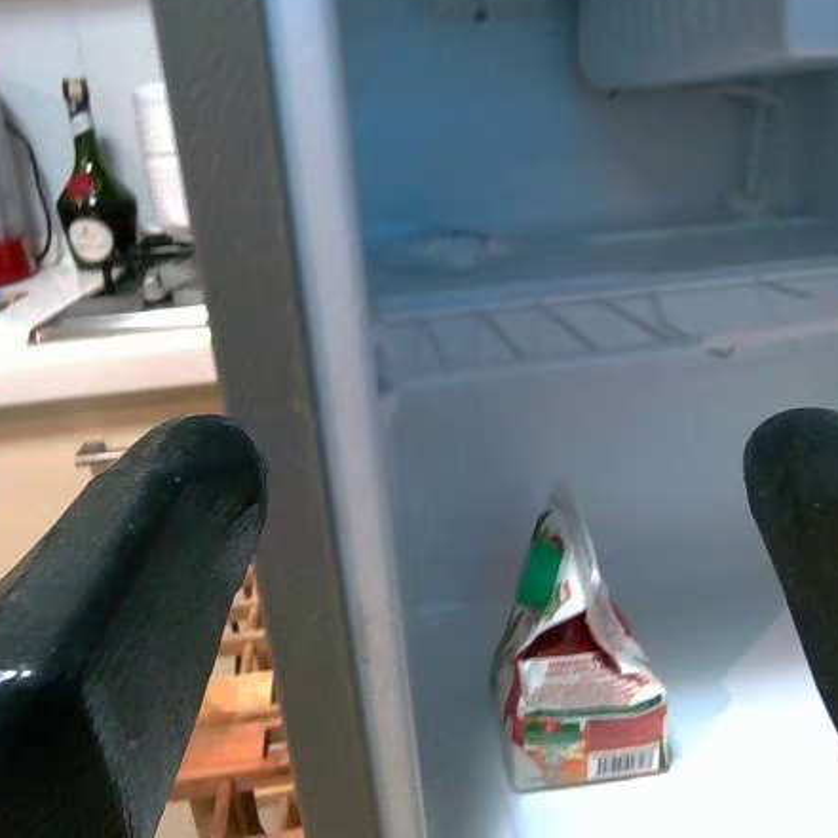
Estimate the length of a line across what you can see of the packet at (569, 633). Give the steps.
Actual span ~ 11.4 cm
Opposite edges: (547, 506), (595, 780)
Span in the image = sqrt((595 - 547)**2 + (780 - 506)**2) = 278 px
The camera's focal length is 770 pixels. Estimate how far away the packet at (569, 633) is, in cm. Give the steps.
Depth = focal length * actual span / span in the image = 770 * 11.4 / 278 = 31.6 cm
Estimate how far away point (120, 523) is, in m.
0.070
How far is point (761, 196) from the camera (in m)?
0.506
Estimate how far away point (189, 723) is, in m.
0.080
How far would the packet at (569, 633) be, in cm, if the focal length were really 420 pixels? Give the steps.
Depth = focal length * actual span / span in the image = 420 * 11.4 / 278 = 17.2 cm
